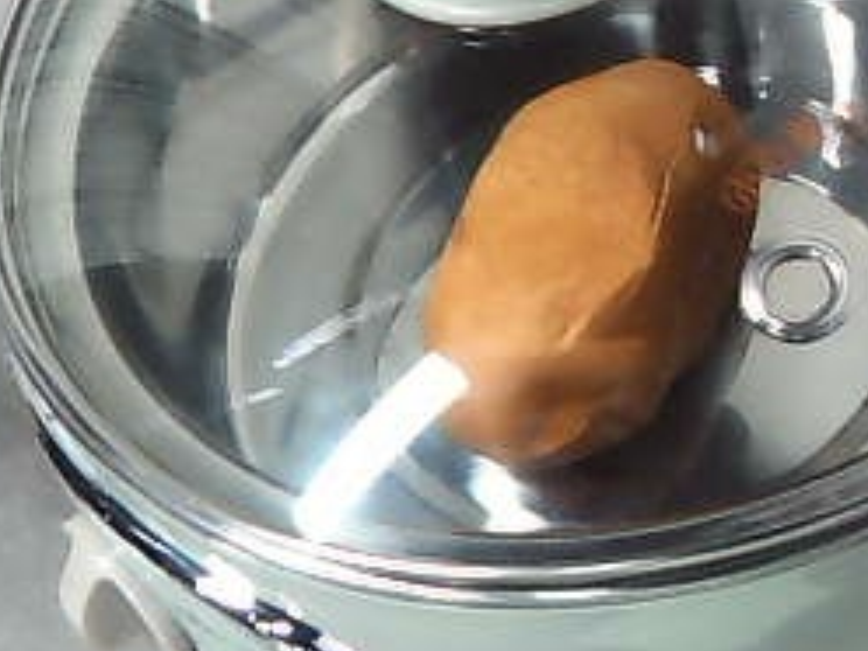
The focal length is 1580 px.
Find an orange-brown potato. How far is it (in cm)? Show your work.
Position in the image: (596, 246)
Opposite edges: (510, 464), (677, 64)
Apparent size = sqrt((677 - 510)^2 + (464 - 64)^2) = 433 px
Physical size ≈ 8.8 cm
Distance from the camera = focal length * physical size / apparent size = 1580 * 8.8 / 433 = 32.1 cm
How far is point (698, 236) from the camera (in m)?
0.318
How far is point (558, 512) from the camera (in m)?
0.350
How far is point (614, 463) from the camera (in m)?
0.355
